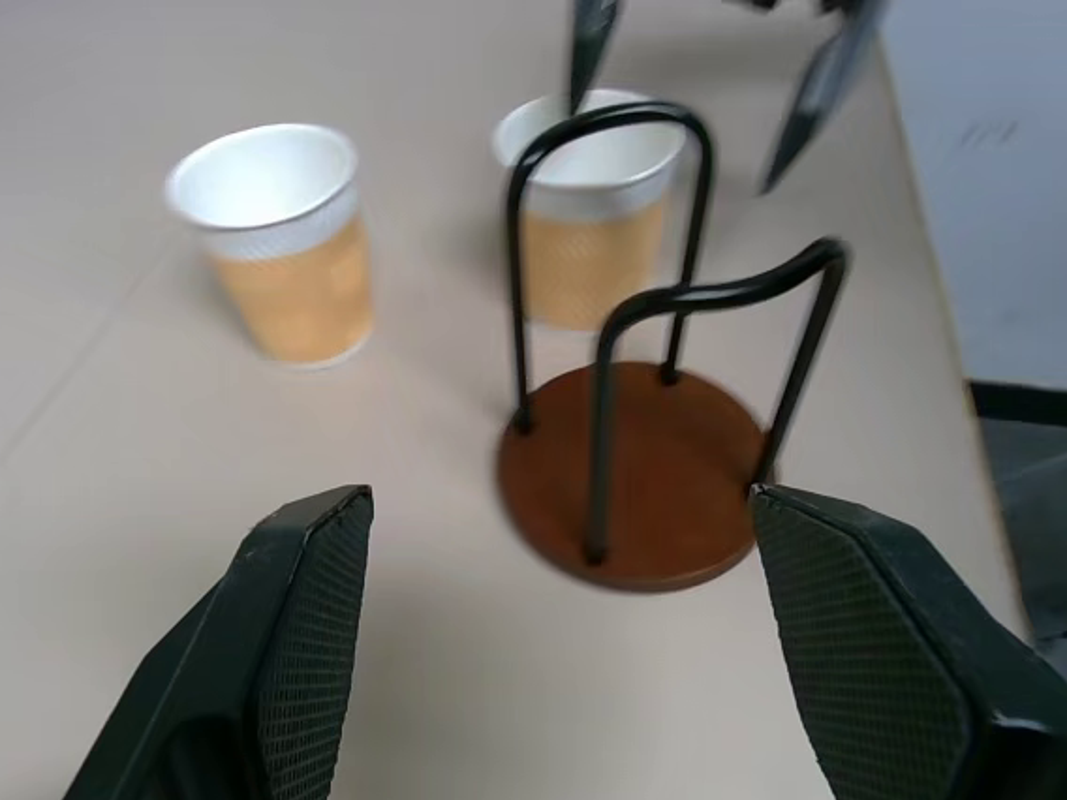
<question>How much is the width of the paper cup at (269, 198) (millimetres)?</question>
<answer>A grasp on the paper cup at (269, 198) requires a jaw opening of about 65mm.</answer>
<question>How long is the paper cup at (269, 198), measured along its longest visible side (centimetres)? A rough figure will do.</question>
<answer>The length of the paper cup at (269, 198) is about 10cm.</answer>
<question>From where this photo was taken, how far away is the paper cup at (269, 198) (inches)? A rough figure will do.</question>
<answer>From the lens, the paper cup at (269, 198) is about 13in away.</answer>
